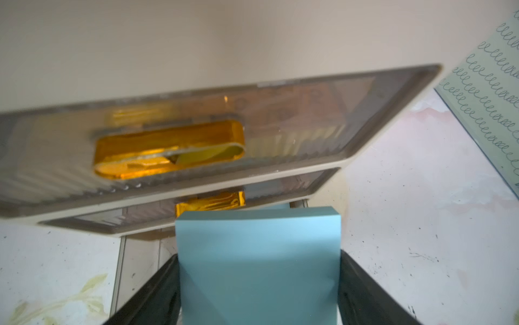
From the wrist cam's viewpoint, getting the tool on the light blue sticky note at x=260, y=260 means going up.
